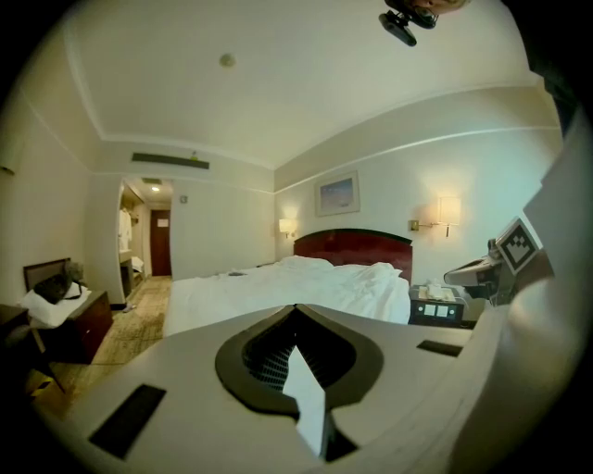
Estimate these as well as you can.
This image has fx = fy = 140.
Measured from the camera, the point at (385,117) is 1.39 metres away.
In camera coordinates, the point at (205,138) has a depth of 1.94 metres.
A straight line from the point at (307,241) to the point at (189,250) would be 2.08 metres long.
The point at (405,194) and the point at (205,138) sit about 3.17 metres from each other.
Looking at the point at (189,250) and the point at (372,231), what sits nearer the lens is the point at (372,231).
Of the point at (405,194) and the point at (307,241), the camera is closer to the point at (405,194).
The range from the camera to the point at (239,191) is 2.72 metres.
